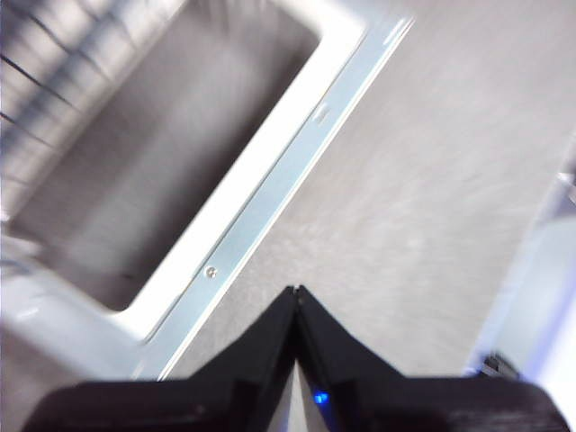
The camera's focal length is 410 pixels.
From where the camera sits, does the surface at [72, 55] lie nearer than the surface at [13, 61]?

No.

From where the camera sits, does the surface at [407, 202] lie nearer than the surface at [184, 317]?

No.

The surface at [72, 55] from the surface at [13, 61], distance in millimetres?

44

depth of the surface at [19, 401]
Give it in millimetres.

268

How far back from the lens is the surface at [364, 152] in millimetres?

324

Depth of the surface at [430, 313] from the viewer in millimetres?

318

